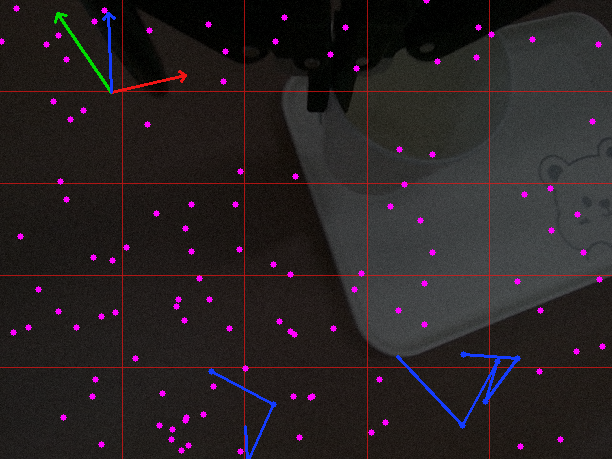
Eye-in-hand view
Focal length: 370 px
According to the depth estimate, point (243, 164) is 0.269 m from the camera.
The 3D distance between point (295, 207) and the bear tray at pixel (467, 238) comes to 0.131 m.
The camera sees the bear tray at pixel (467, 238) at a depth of 0.276 m.
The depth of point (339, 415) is 0.242 m.
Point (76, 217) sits 0.245 m from the camera.
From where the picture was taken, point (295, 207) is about 0.268 m away.
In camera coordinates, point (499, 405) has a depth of 0.258 m.
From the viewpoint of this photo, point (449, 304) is 0.264 m away.
